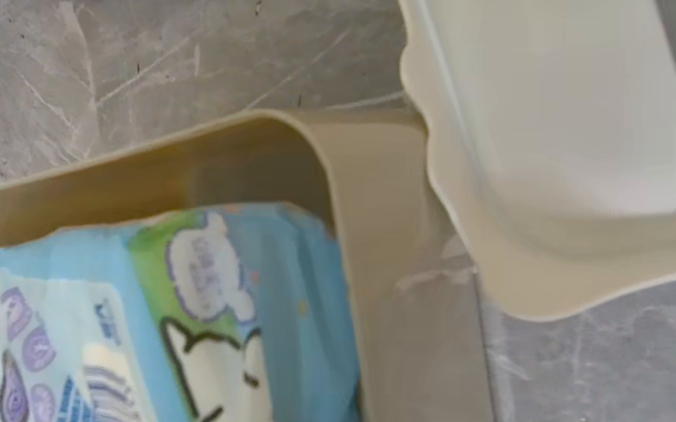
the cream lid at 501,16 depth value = 170 mm
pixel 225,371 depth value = 78 mm
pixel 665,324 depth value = 166 mm
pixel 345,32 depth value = 190 mm
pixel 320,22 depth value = 194 mm
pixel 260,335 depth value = 82 mm
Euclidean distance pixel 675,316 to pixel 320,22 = 129 mm
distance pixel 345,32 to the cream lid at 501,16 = 47 mm
